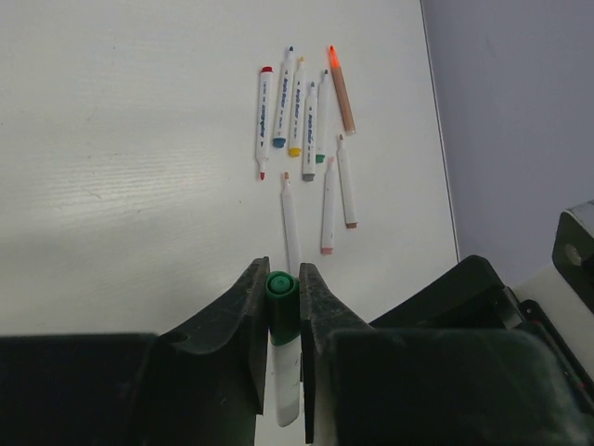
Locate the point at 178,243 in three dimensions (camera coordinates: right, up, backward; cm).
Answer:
(-9.6, -1.2, -28.7)

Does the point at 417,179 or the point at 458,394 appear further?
the point at 417,179

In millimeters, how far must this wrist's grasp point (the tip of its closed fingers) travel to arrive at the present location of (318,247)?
251

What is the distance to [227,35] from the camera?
32.9cm

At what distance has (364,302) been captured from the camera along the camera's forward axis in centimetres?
45.1

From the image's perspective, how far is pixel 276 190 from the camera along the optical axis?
1.184 ft

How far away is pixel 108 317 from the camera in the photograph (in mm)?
249

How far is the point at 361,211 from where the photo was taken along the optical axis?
457mm

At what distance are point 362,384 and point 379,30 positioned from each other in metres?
0.570

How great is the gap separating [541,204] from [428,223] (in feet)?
0.674

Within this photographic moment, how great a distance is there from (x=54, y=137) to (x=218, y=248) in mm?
142

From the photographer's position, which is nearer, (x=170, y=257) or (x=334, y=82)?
(x=170, y=257)

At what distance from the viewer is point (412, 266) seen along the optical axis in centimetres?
53.9

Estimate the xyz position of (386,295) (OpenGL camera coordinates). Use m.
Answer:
(0.117, -0.091, -0.487)

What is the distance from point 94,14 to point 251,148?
0.153 m

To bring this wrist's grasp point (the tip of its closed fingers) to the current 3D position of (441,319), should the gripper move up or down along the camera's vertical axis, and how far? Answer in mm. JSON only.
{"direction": "down", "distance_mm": 29}

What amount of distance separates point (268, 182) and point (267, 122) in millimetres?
58

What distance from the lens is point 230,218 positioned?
12.68 inches

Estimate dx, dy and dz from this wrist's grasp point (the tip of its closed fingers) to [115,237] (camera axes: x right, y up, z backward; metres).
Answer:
(-0.124, 0.010, -0.105)

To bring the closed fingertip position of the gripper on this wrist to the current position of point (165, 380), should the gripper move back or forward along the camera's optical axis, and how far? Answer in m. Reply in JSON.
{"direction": "back", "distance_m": 0.108}

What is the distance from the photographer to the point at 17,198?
216mm

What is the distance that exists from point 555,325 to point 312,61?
13.67 inches

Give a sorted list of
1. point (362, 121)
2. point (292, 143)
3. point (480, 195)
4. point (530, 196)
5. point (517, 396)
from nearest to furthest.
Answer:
point (517, 396)
point (292, 143)
point (362, 121)
point (530, 196)
point (480, 195)

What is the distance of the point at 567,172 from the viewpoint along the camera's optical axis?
1.878 ft

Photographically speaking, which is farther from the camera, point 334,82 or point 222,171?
point 334,82

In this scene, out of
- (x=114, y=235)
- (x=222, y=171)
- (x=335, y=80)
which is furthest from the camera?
(x=335, y=80)

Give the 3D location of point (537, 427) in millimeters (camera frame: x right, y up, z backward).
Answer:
(19, -16, -29)
